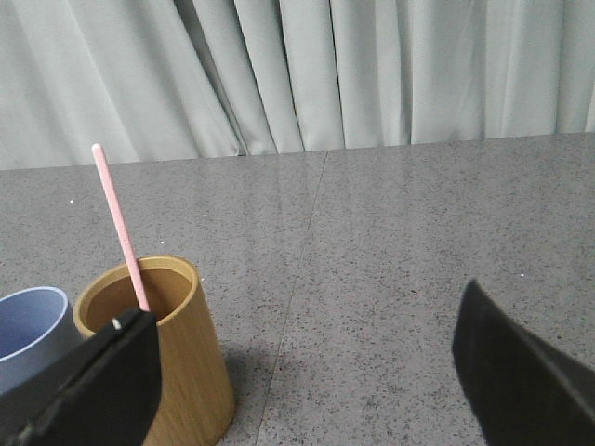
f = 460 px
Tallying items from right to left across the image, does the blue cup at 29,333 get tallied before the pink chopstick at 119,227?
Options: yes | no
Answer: no
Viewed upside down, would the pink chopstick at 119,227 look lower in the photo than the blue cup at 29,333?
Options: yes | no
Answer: yes
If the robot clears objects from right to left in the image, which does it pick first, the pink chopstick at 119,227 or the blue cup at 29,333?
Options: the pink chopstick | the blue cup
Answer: the pink chopstick
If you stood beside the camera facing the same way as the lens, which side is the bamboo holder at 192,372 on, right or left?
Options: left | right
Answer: left
